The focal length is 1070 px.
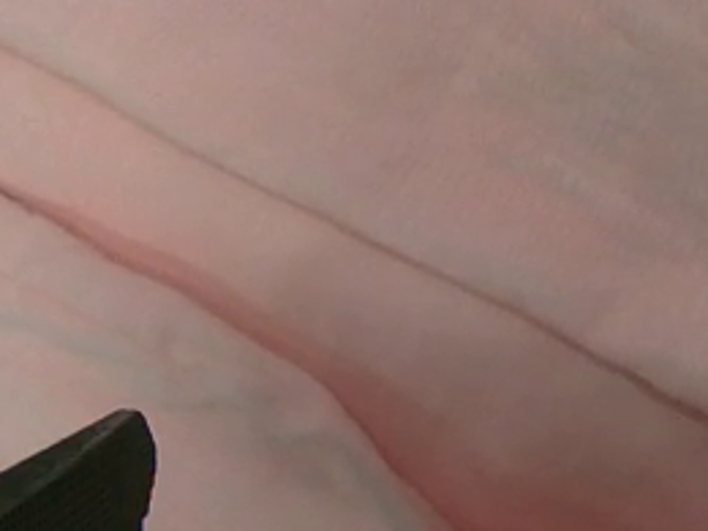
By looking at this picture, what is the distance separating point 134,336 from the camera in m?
0.202

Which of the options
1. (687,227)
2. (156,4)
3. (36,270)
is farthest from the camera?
(36,270)

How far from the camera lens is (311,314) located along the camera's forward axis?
0.617 ft

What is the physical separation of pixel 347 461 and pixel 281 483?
0.014 metres

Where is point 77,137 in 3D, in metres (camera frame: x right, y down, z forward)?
(-0.049, -0.023, 0.197)

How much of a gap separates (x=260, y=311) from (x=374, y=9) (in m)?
0.056

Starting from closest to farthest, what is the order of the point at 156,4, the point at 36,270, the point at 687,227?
the point at 687,227, the point at 156,4, the point at 36,270

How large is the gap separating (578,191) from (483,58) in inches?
1.01

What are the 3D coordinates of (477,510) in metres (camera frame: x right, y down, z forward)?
(0.022, 0.043, 0.184)

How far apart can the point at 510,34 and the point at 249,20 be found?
44mm

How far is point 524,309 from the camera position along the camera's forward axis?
17.4cm

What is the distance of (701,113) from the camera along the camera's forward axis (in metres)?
0.158

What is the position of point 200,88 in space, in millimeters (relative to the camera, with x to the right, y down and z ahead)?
(-26, -30, 187)

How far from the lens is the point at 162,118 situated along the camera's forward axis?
190 millimetres

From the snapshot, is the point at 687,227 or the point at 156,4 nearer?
the point at 687,227

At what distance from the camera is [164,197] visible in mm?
194

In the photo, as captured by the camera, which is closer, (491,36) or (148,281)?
(491,36)

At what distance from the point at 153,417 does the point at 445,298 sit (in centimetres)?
6.3

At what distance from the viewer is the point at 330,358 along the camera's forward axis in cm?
18.8

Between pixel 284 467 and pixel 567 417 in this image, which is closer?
pixel 567 417

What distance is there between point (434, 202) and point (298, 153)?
25 mm

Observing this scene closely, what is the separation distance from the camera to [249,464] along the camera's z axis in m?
0.199

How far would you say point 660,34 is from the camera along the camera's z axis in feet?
0.517
